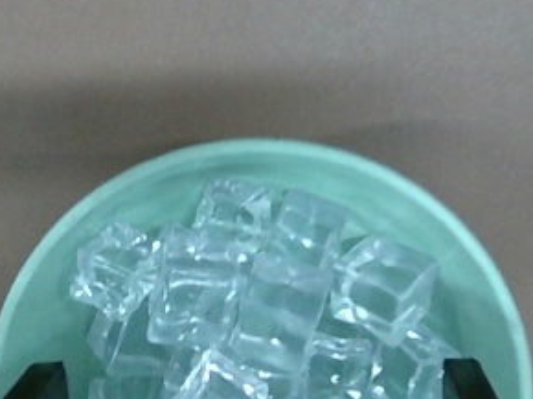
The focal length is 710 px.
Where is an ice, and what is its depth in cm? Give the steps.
Location: (385, 280)
Endpoints: (336, 264), (425, 308)
Span in pixels = √((425 − 336)² + (308 − 264)²) = 99 px
True span ≈ 2.8 cm
Distance from the camera = focal length × true span ÷ span in pixels = 710 × 2.8 ÷ 99 = 20.1 cm
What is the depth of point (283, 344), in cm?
20.1
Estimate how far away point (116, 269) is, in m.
0.195
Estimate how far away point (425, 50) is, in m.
0.217
